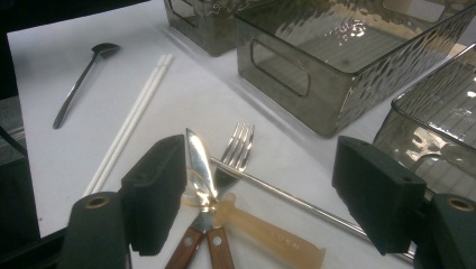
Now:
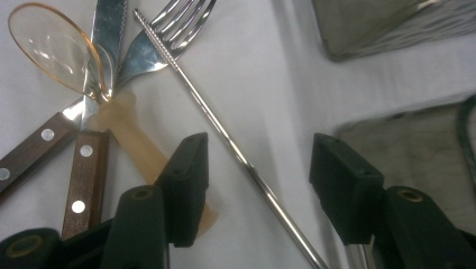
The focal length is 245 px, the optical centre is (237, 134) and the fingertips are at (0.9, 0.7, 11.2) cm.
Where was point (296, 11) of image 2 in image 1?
[293, 126]
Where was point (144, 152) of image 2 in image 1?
[253, 228]
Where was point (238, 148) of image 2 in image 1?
[304, 202]
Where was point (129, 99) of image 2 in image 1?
[232, 196]
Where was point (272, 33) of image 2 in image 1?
[287, 140]
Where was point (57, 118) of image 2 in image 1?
[191, 228]
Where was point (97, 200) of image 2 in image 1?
out of view
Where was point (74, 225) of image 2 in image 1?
out of view
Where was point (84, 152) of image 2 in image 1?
[216, 242]
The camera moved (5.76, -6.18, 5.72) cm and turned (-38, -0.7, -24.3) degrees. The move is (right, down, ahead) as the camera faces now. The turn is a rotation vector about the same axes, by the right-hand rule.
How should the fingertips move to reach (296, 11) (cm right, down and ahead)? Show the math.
Match in image 1: (293, 126)
Lens distortion: small
Corrected for the turn = (293, 126) rotated by (38, 0.7, 24.3) degrees = (349, -28)
Disparity in x = 349 − 296 = 53 px
Pixels from centre = 349 − 237 = 112 px
Depth = (focal length × move right − pixels from centre × move ahead) ÷ disparity = (245 × 5.76 − 112 × 5.72) ÷ 53 = (1411.2 − 640.64) ÷ 53 = 770.56 ÷ 53 = 14.5 cm
Right of the camera = (x − centre x) × depth ÷ focal length = (296 − 237) × 14.5 ÷ 245 = 3.5 cm
Down from the camera = (y − centre y) × depth ÷ focal length = (11 − 134) × 14.5 ÷ 245 = -7.3 cm
From the fingertips = (right, down, depth) − fingertips = (3.5, -7.3, 14.5) − (0.9, 0.7, 11.2) = (2.6, -8.0, 3.3) cm
Is that point where the fingertips would close? no
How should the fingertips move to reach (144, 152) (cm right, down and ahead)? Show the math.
Match in image 1: (253, 228)
Lens distortion: small
Corrected for the turn = (253, 228) rotated by (38, 0.7, 24.3) degrees = (251, 63)
Disparity in x = 251 − 144 = 107 px
Pixels from centre = 251 − 237 = 14 px
Depth = (focal length × move right − pixels from centre × move ahead) ÷ disparity = (245 × 5.76 − 14 × 5.72) ÷ 107 = (1411.2 − 80.08) ÷ 107 = 1331.12 ÷ 107 = 12.4 cm
Right of the camera = (x − centre x) × depth ÷ focal length = (144 − 237) × 12.4 ÷ 245 = -4.7 cm
Down from the camera = (y − centre y) × depth ÷ focal length = (152 − 134) × 12.4 ÷ 245 = 0.9 cm
From the fingertips = (right, down, depth) − fingertips = (-4.7, 0.9, 12.4) − (0.9, 0.7, 11.2) = (-5.6, 0.2, 1.2) cm
Is that point where the fingertips would close? no
